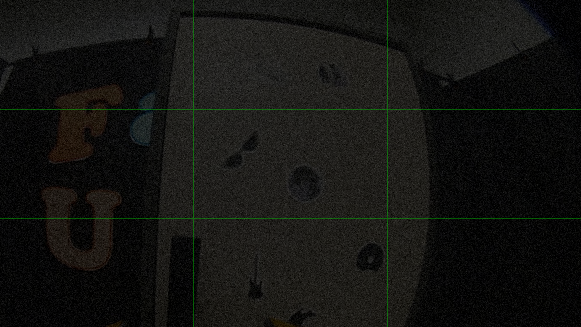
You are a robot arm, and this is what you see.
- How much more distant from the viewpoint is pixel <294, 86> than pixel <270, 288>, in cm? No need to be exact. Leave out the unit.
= 6
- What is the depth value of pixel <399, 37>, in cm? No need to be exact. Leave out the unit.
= 179
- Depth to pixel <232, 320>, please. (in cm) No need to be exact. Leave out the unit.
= 26
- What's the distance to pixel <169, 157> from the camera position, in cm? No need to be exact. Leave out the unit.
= 28
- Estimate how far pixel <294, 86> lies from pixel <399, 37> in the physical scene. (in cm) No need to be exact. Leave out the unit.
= 196
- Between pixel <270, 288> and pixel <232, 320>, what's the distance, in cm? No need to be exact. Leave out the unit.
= 6
